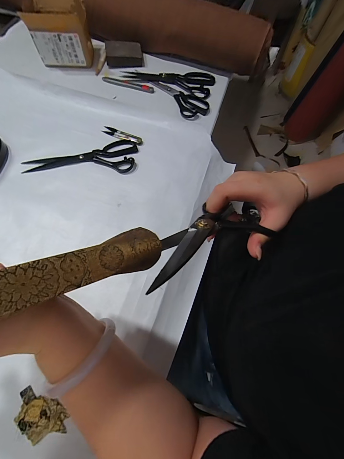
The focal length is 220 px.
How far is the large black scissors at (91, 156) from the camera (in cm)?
49.3
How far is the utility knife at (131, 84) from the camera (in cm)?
59.7
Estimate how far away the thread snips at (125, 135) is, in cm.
52.6
